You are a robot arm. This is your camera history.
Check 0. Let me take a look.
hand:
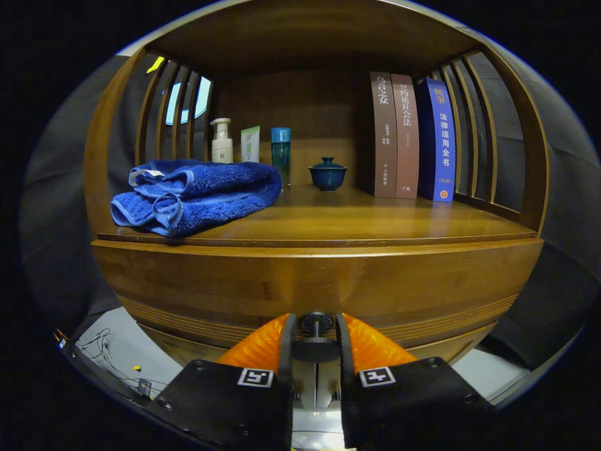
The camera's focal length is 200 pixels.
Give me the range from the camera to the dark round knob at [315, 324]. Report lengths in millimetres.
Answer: Depth: 122 mm.
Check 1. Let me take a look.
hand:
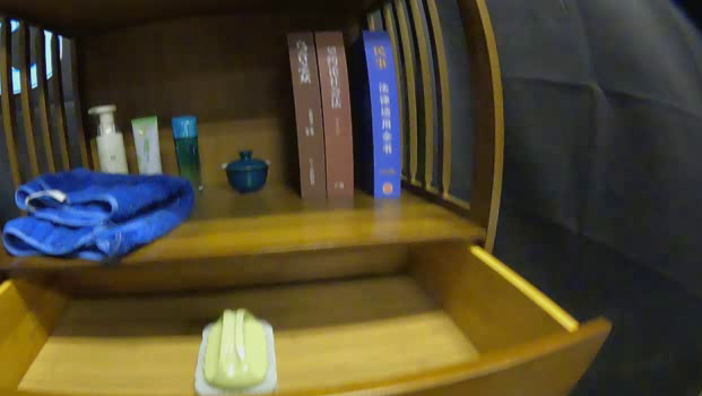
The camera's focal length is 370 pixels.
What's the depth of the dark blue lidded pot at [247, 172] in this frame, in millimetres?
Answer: About 523 mm.
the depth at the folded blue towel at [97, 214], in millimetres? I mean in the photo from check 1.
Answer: It's about 307 mm away.
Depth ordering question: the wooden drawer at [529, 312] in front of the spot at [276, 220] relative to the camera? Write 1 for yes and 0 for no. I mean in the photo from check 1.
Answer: 1
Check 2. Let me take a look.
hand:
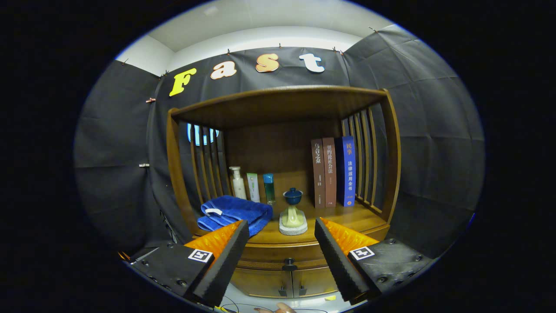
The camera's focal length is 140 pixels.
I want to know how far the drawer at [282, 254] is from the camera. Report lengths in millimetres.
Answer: About 272 mm from the camera.
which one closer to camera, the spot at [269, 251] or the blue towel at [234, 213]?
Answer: Looks like the spot at [269, 251].
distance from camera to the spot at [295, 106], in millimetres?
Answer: The depth is 360 mm.
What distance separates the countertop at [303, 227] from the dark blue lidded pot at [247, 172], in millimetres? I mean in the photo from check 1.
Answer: The distance is about 186 mm.
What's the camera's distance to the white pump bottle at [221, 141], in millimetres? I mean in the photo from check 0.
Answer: It's 362 mm away.
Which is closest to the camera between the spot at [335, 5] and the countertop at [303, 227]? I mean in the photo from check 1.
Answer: Should be the countertop at [303, 227].
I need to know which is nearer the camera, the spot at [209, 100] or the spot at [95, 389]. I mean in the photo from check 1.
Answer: Looks like the spot at [95, 389].
